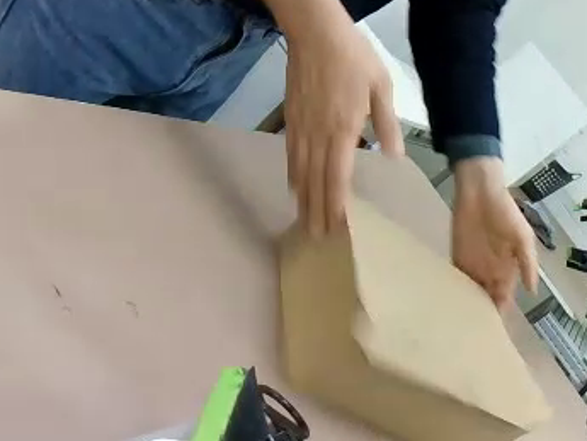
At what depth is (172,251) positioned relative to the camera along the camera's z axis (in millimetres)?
464

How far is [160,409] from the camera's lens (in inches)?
14.19

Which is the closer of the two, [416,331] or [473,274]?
[416,331]

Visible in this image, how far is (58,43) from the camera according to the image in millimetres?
600

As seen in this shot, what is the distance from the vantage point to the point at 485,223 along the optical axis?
0.65 meters

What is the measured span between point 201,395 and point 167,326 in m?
0.05

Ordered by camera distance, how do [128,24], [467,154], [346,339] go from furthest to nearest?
[467,154] → [128,24] → [346,339]

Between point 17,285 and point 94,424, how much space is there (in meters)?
0.09

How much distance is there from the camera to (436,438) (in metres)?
0.51

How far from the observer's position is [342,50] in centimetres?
46.6

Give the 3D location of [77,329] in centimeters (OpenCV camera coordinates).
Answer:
(-13.0, 6.5, 35.1)

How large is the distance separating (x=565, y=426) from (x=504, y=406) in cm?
43.5

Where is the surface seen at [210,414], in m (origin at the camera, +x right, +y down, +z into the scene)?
(-0.018, 0.040, 0.124)

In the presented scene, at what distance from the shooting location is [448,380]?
468 mm

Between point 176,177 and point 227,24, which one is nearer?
point 176,177

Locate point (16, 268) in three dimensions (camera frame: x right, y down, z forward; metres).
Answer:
(-0.166, 0.030, 0.343)

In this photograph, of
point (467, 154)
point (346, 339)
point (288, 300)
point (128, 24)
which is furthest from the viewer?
point (467, 154)

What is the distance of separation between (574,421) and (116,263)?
2.581 feet

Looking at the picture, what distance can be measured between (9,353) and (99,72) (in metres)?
0.40

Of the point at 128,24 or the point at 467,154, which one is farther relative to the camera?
the point at 467,154

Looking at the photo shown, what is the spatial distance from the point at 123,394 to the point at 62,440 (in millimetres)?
56

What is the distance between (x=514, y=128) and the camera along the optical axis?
2.19 meters

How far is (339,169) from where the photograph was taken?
0.50m
